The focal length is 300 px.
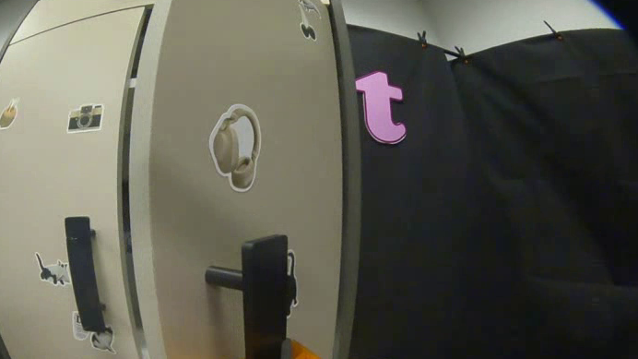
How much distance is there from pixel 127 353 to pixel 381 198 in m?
0.379

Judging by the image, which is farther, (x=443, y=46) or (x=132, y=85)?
(x=443, y=46)

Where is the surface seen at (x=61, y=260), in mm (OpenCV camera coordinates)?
(-135, 42, 106)

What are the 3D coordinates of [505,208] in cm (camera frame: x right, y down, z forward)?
(32.8, 3.5, 43.9)

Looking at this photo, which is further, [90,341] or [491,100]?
[491,100]

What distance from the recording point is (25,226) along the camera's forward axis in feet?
0.329

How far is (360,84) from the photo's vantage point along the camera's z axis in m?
0.435

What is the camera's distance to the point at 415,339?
425mm

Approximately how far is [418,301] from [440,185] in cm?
21.7

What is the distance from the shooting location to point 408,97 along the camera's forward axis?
0.469m

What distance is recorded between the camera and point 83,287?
96 mm

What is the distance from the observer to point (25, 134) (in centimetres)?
10.5

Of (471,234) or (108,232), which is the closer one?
(108,232)

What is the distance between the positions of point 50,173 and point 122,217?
2.11 inches

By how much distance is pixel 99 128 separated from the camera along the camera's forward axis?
0.398ft

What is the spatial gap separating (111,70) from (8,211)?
0.111 m

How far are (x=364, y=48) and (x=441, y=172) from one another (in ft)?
0.862

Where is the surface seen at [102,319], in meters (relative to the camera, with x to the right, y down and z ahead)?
(-0.103, 0.073, 0.098)

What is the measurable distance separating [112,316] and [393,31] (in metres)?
0.629

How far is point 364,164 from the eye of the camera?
423mm

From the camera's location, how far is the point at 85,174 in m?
0.116
